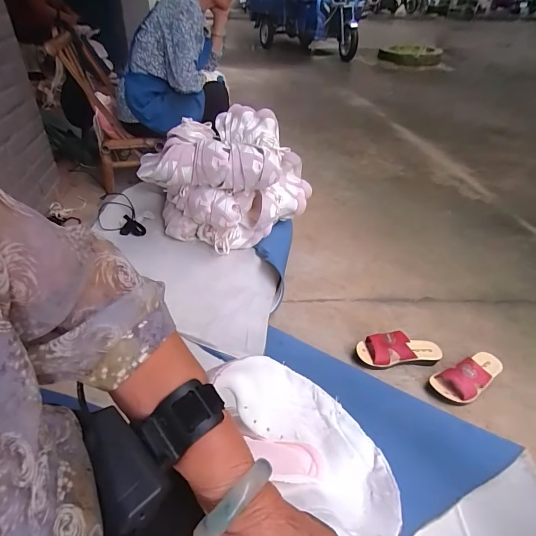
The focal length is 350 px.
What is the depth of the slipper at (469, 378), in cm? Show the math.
Edge pixels: (438, 396), (502, 362)
Actual span parallel to the image plane ~ 18.5 cm
Span in the image = sqrt((502 - 438)**2 + (396 - 362)**2) = 72 px
Distance = focal length * actual span / span in the image = 350 * 18.5 / 72 = 89.9 cm
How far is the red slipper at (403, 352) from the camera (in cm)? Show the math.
Edge pixels: (354, 353), (438, 346)
Actual span parallel to the image plane ~ 22.5 cm
Span in the image = sqrt((438 - 354)**2 + (353 - 346)**2) = 84 px
Distance = focal length * actual span / span in the image = 350 * 22.5 / 84 = 93.8 cm
